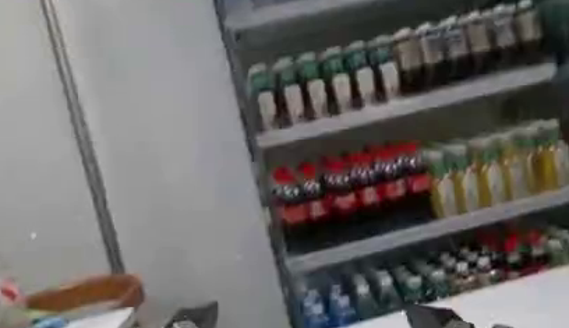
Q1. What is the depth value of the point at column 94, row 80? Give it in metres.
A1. 1.82 m

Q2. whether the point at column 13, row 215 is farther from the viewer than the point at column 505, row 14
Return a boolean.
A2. true

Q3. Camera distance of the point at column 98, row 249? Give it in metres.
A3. 1.82 m

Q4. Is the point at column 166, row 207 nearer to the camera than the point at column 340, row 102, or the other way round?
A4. the point at column 340, row 102

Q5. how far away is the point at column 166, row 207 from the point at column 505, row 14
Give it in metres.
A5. 1.35 m

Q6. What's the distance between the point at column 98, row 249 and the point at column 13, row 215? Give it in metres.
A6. 0.36 m

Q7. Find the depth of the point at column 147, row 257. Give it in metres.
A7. 1.83 m

